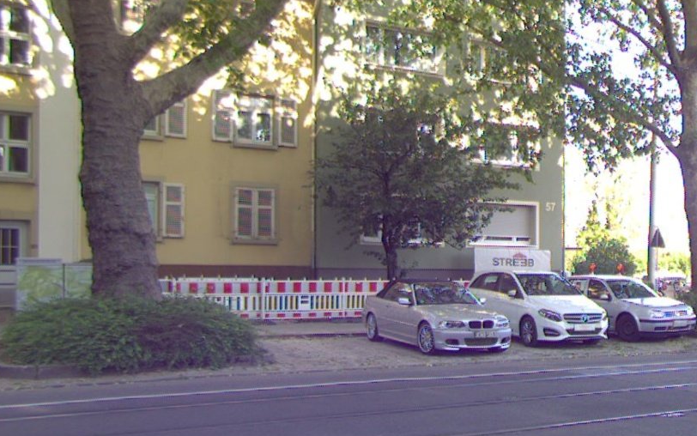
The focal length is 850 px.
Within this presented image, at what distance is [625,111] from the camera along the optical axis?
20839 millimetres

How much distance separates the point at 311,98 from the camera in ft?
95.3

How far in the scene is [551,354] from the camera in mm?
14722

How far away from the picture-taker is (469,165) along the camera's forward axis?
101 feet

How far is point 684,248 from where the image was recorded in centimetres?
2108

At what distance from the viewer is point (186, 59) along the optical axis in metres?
16.8

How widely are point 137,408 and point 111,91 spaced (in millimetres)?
7607

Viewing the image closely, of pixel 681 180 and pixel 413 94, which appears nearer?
pixel 681 180

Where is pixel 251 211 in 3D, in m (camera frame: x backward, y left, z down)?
(-28.21, 2.93, -0.17)

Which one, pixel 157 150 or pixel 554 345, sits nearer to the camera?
pixel 554 345

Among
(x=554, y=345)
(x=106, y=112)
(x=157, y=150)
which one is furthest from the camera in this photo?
(x=157, y=150)

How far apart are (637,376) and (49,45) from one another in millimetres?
20821

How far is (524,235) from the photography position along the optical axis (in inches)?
1249

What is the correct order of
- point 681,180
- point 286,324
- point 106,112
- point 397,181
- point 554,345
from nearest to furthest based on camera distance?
point 106,112, point 554,345, point 286,324, point 681,180, point 397,181

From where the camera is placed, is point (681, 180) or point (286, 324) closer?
point (286, 324)

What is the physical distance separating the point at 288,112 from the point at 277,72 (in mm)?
1276

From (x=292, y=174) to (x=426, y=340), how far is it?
45.4 feet

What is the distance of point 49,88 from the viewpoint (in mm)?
26190

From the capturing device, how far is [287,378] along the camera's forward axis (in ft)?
37.0

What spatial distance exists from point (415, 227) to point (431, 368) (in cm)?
1832

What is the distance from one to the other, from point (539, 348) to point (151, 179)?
50.1ft

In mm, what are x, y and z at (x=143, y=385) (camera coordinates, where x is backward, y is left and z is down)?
(-10868, 2404, 1961)

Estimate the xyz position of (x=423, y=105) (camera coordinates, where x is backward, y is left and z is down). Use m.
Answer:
(-30.15, -2.70, -3.79)
